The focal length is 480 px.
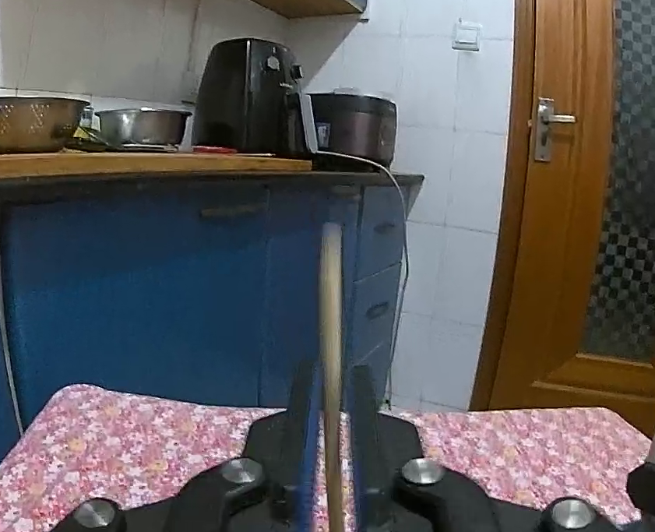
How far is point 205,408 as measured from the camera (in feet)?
1.35

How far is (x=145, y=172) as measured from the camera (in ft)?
1.68

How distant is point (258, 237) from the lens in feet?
2.55

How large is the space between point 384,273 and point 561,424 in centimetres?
92.9

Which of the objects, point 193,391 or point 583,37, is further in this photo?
point 583,37

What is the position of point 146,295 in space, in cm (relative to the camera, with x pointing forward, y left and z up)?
(57.2, 22.8, -3.8)

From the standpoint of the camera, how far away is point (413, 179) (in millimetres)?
1396

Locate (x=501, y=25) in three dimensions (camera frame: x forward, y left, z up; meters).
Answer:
(1.255, -0.526, 0.730)

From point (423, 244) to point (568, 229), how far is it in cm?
45.7

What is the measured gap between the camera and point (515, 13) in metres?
1.22

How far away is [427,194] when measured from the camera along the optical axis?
4.775ft

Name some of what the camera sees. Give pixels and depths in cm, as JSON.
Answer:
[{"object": "wooden door", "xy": [646, 144], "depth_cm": 110.8}]

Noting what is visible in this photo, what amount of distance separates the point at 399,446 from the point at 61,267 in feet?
1.53

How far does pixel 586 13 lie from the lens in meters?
1.09

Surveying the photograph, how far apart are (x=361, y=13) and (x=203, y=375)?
1.27m

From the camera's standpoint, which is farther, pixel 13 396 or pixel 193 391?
pixel 193 391

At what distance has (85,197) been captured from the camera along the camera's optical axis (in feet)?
1.52

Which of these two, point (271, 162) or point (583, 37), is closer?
point (271, 162)
